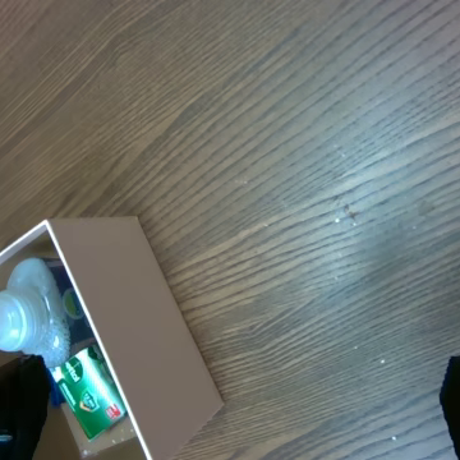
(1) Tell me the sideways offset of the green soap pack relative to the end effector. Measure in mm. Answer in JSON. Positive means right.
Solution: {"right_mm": -149}
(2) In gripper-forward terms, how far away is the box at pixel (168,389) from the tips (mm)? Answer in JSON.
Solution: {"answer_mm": 157}
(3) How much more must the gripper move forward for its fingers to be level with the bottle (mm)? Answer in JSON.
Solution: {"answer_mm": 153}
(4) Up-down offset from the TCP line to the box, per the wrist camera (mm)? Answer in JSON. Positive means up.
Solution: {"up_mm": -164}
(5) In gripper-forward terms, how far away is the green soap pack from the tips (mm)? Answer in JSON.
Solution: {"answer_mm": 222}
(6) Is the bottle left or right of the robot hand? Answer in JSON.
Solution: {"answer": "left"}
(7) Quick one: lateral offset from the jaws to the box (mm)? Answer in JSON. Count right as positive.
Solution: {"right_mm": -54}
